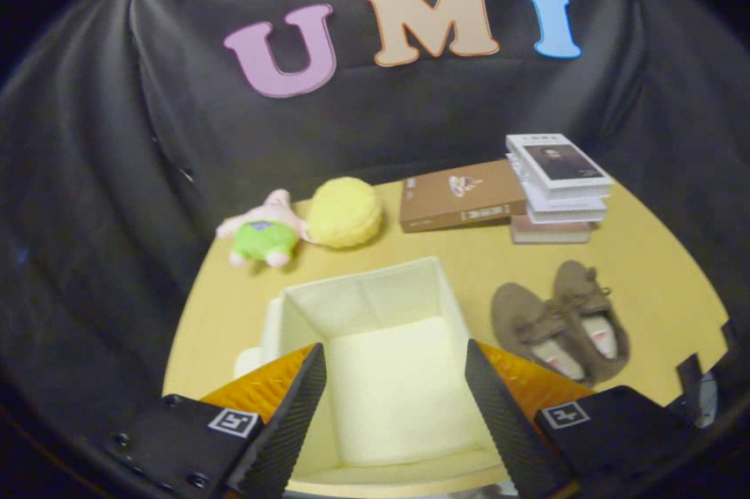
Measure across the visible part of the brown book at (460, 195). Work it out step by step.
Physical size ≈ 26.5 cm
Edges: (401, 207), (520, 185)
Apparent size = √((520 − 401)² + (207 − 185)²) = 121 px
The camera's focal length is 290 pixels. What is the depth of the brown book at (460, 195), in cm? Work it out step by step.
Distance from the camera = focal length × physical size / apparent size = 290 × 26.5 / 121 = 63.5 cm
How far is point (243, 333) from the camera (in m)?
0.465
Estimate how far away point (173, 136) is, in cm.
65.3
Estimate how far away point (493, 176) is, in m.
0.623
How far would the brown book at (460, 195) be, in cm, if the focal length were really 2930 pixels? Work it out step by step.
Distance from the camera = focal length × physical size / apparent size = 2930 × 26.5 / 121 = 641.7 cm
